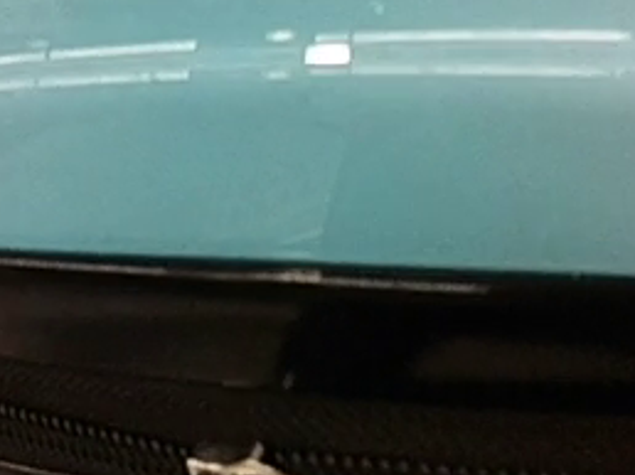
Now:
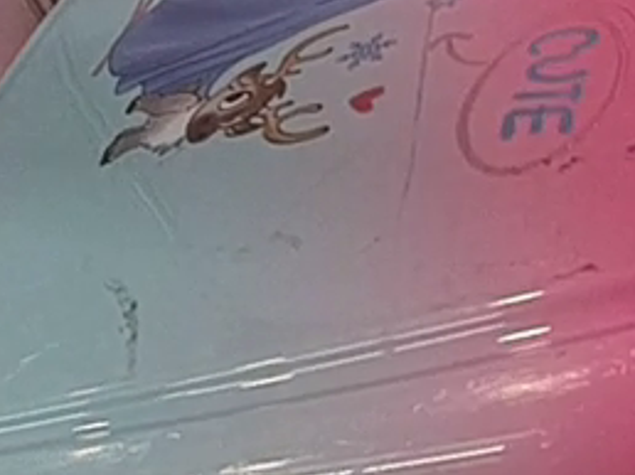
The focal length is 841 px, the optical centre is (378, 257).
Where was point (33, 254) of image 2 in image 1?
out of view
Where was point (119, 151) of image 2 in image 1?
out of view
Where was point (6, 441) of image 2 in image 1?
out of view
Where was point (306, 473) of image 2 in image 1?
out of view
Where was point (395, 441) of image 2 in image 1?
out of view
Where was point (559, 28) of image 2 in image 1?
out of view
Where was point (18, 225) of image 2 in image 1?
out of view
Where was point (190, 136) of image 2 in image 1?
out of view
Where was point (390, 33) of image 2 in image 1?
out of view
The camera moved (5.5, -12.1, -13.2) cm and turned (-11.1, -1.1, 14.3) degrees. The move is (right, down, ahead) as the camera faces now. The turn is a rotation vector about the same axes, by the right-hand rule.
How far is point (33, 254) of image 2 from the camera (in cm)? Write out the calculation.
In image 1: out of view, so can't triangulate
Depth ≈ 19.3 cm
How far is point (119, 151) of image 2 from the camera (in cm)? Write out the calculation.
In image 1: out of view, so can't triangulate
Depth ≈ 21.5 cm
